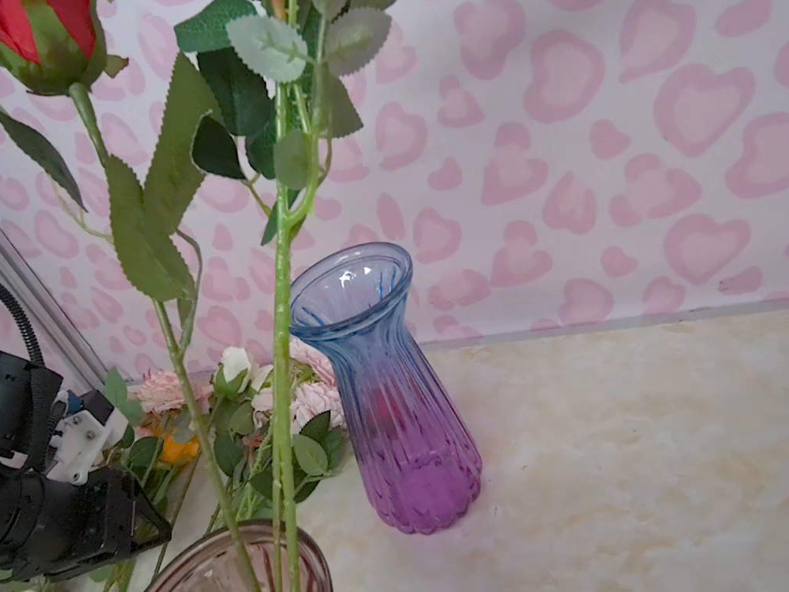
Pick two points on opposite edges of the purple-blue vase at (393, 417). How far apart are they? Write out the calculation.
True size ≈ 22.5 cm
Opposite edges: (336, 253), (434, 531)
Apparent size = √((434 − 336)² + (531 − 253)²) = 295 px
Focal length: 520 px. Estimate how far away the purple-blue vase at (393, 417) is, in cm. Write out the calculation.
Distance from the camera = focal length × true size ÷ apparent size = 520 × 22.5 ÷ 295 = 39.7 cm
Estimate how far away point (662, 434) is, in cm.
43.7
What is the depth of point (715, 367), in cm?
47.0
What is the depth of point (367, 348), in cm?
34.5
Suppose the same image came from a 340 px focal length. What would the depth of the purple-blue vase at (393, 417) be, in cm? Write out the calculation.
Distance from the camera = focal length × true size ÷ apparent size = 340 × 22.5 ÷ 295 = 25.9 cm
